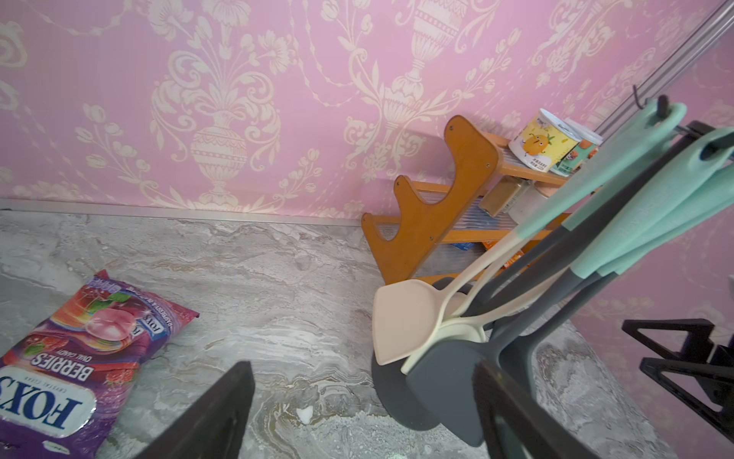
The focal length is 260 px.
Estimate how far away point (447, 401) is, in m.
0.289
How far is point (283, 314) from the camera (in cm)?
39.9
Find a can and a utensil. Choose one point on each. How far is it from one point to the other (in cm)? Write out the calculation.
Can: pixel (546, 139), depth ≈ 38.0 cm
Utensil: pixel (409, 310), depth ≈ 31.2 cm
Gap in the image plane ≈ 30.5 cm
Depth gap = 38.0 - 31.2 = 6.8 cm
Total distance = sqrt(gap in the image plane^2 + depth gap^2) = sqrt(30.5^2 + 6.8^2) = 31.2 cm
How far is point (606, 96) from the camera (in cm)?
60.7
